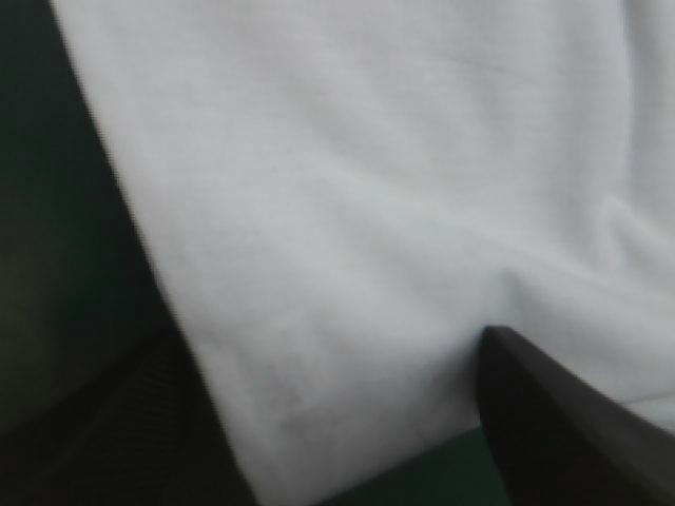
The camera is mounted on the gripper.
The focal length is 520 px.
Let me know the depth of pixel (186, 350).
Roughly 114 mm
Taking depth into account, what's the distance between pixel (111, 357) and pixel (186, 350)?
Roughly 17 mm
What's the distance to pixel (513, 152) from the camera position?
Roughly 124 mm
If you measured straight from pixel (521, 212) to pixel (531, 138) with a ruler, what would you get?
Roughly 18 mm
